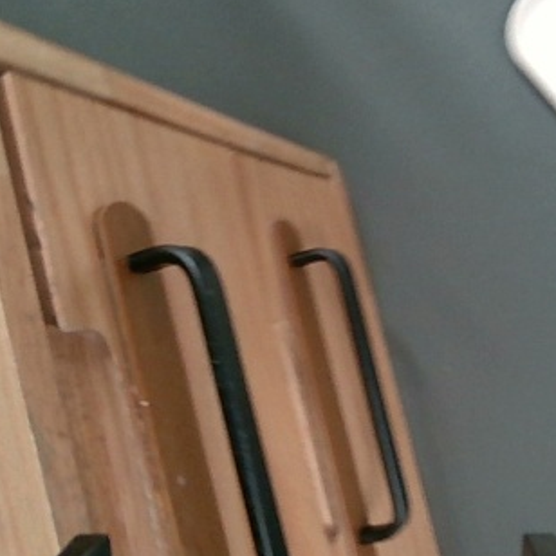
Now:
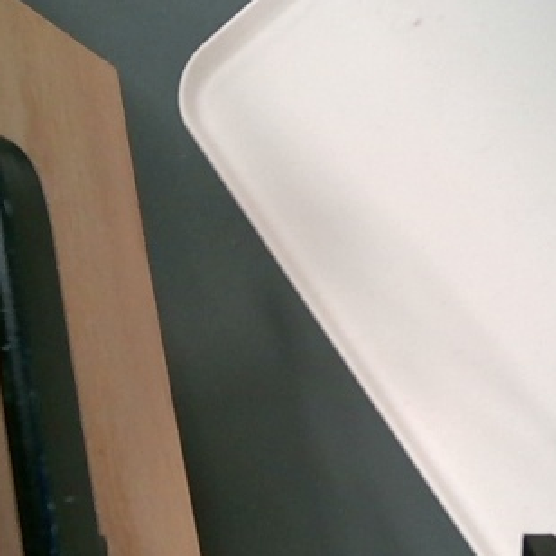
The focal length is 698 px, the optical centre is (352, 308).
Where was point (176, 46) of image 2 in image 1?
out of view
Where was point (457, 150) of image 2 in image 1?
out of view
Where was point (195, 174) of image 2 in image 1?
[529, 98]
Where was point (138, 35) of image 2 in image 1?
out of view
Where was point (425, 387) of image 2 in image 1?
out of view
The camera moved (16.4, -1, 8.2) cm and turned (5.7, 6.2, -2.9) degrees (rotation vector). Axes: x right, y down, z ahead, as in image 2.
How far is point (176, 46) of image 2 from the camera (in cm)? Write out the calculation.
Same point in image 1: out of view, so can't triangulate
Depth by eye ~ 41.1 cm
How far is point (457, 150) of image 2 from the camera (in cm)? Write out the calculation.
Same point in image 1: out of view, so can't triangulate
Depth by eye ~ 36.6 cm
